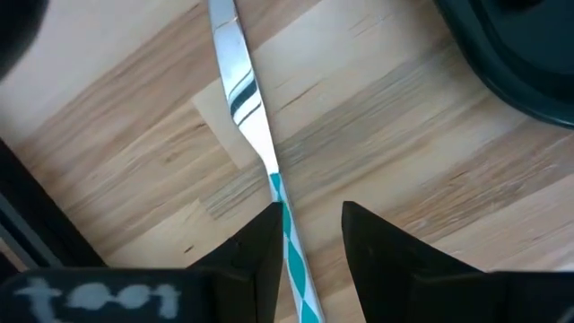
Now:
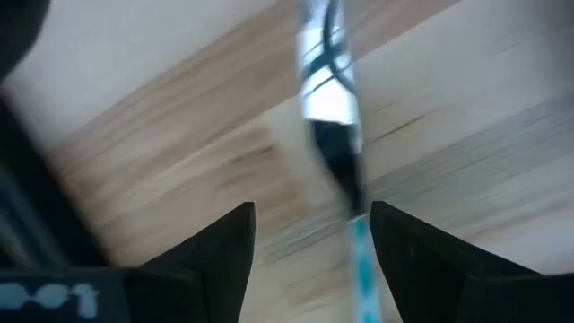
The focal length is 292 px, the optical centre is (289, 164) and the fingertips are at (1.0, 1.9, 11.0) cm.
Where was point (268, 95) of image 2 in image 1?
[195, 81]
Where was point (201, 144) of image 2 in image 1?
[146, 127]
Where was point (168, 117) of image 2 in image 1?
[115, 110]
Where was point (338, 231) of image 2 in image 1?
[263, 186]
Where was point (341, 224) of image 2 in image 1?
[265, 179]
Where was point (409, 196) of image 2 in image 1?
[313, 151]
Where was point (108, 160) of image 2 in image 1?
[70, 149]
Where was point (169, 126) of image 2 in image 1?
[118, 116]
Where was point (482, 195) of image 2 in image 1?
[362, 144]
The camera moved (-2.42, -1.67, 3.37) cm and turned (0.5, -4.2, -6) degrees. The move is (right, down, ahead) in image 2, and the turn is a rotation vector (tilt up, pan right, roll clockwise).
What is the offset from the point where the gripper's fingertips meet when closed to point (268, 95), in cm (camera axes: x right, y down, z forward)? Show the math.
Match in image 1: (195, 81)
Lens distortion: small
Without the rotation = (195, 81) rotated by (-0.5, 4.2, 6) degrees = (227, 77)
Disparity in x = 227 − 268 = -41 px
Pixels from centre = 227 − 289 = -62 px
Depth = (focal length × move right − pixels from centre × move ahead) ÷ disparity = (292 × (-2.42) − (-62) × 3.37) ÷ (-41) = (-706.64 − (-208.94)) ÷ (-41) = -497.7 ÷ (-41) = 12.1 cm
Right of the camera = (x − centre x) × depth ÷ focal length = (268 − 289) × 12.1 ÷ 292 = -0.9 cm
Down from the camera = (y − centre y) × depth ÷ focal length = (95 − 164) × 12.1 ÷ 292 = -2.9 cm
Offset = (right, down, depth) − fingertips = (-0.9, -2.9, 12.1) − (1.0, 1.9, 11.0) = (-1.9, -4.8, 1.1) cm
Would closing now pinch that exact spot? no
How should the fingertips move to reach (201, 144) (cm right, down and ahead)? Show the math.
Match in image 1: (146, 127)
Lens distortion: small
Without the rotation = (146, 127) rotated by (-0.5, 4.2, 6) degrees = (176, 118)
Disparity in y = 118 − 144 = -26 px
Pixels from centre = 118 − 164 = -46 px
Depth = (focal length × move down − pixels from centre × move ahead) ÷ disparity = (292 × (-1.67) − (-46) × 3.37) ÷ (-26) = (-487.64 − (-155.02)) ÷ (-26) = -332.62 ÷ (-26) = 12.8 cm
Right of the camera = (x − centre x) × depth ÷ focal length = (201 − 289) × 12.8 ÷ 292 = -3.9 cm
Down from the camera = (y − centre y) × depth ÷ focal length = (144 − 164) × 12.8 ÷ 292 = -0.9 cm
Offset = (right, down, depth) − fingertips = (-3.9, -0.9, 12.8) − (1.0, 1.9, 11.0) = (-4.9, -2.8, 1.8) cm
Would closing now pinch that exact spot? no
